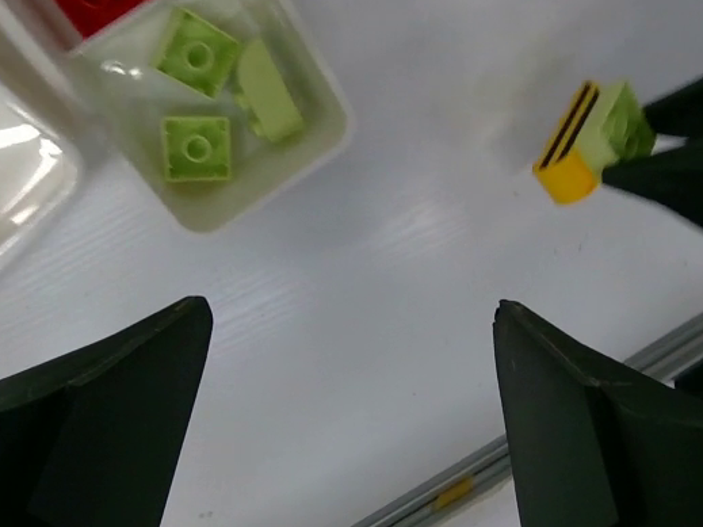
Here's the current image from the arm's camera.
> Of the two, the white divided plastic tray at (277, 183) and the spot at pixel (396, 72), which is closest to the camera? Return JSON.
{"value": "white divided plastic tray at (277, 183)"}
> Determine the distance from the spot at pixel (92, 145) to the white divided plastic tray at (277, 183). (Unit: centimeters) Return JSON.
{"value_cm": 10.0}
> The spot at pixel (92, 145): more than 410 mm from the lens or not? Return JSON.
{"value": false}
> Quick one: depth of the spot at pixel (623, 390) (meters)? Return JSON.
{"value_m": 0.082}
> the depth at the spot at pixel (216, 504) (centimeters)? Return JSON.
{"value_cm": 37.1}
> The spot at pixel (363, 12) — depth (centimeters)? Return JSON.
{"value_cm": 28.8}
